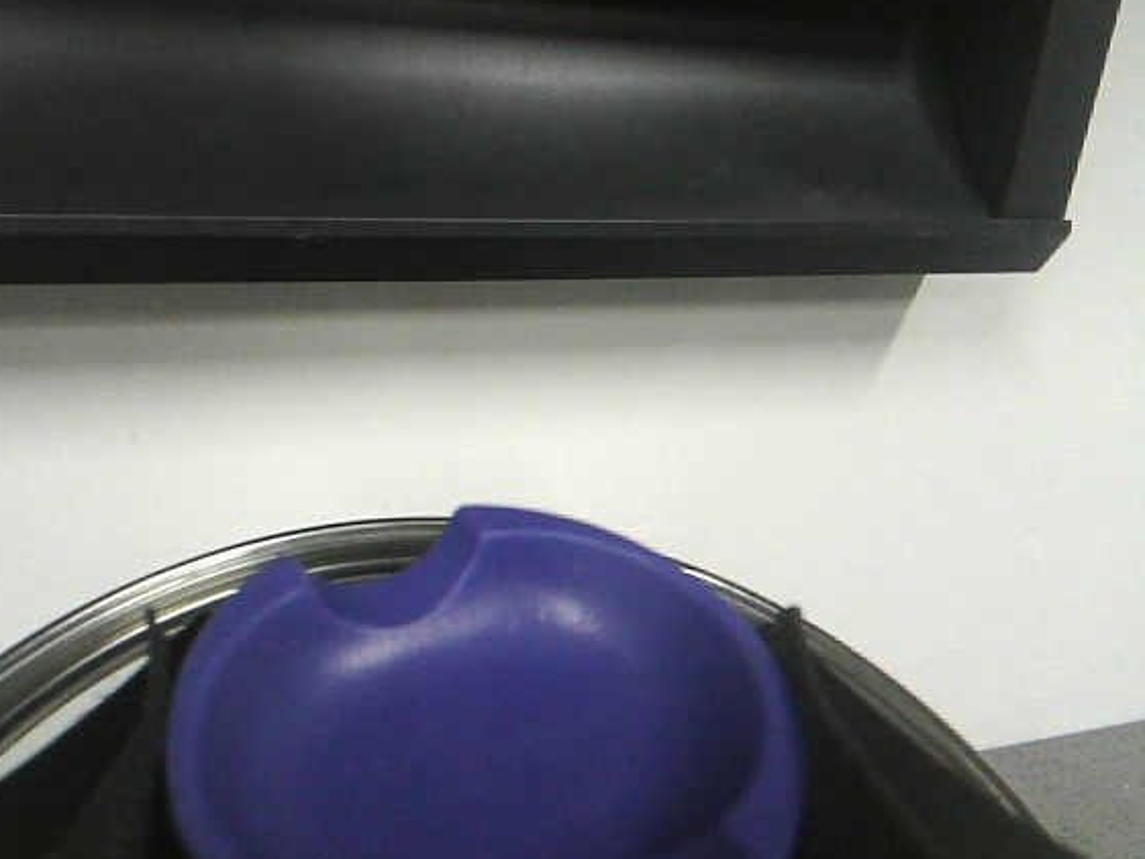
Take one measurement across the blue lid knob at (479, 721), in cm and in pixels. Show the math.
Real size ~ 5.6 cm
Endpoints: (172, 721), (797, 721)
Size in pixels = 797 - 172 = 625 px
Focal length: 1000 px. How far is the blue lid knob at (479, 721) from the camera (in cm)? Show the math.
Depth = focal length * real size / size in pixels = 1000 * 5.6 / 625 = 9.0 cm
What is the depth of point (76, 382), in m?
0.38
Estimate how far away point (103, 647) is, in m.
0.17
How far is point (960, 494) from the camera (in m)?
0.53
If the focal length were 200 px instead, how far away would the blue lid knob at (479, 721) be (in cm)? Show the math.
Depth = focal length * real size / size in pixels = 200 * 5.6 / 625 = 1.8 cm
